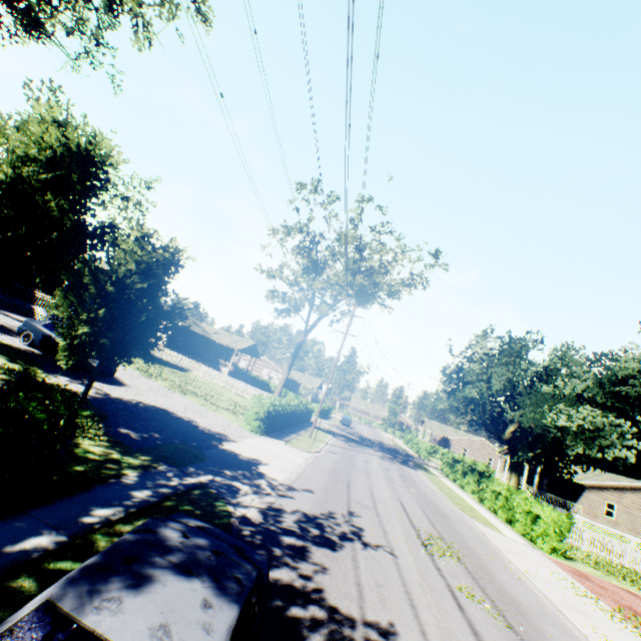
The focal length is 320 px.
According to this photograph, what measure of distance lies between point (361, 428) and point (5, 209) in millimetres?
64172

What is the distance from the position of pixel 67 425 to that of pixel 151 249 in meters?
5.33

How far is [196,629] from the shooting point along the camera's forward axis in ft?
8.05

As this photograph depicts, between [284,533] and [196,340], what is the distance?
43.0 meters

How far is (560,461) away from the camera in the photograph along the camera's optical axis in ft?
79.6

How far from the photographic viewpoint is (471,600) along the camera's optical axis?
8266mm

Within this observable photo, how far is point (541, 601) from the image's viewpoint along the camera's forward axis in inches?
390

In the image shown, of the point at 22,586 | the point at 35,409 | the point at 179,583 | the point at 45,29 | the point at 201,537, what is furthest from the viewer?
the point at 45,29

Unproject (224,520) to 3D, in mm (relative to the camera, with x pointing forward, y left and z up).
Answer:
(7512, 2242, -4683)

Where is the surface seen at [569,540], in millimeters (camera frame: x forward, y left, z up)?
(21469, -16672, -14726)

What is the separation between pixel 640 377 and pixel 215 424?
5720 cm

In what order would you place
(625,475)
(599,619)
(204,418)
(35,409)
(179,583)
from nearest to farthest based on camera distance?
(179,583) → (35,409) → (599,619) → (204,418) → (625,475)

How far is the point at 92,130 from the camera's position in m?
9.60

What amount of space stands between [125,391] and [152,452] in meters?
6.81

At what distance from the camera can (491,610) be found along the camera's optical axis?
26.7 feet

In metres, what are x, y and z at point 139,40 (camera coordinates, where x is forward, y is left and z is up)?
(6.28, 3.54, 5.49)

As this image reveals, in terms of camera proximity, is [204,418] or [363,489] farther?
[204,418]

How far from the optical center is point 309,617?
551cm

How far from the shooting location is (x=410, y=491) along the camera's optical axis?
64.2ft

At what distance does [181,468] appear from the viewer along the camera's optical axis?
32.3 feet

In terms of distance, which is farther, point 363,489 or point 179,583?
point 363,489

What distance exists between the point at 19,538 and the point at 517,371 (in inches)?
1020

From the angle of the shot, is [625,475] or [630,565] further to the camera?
[625,475]
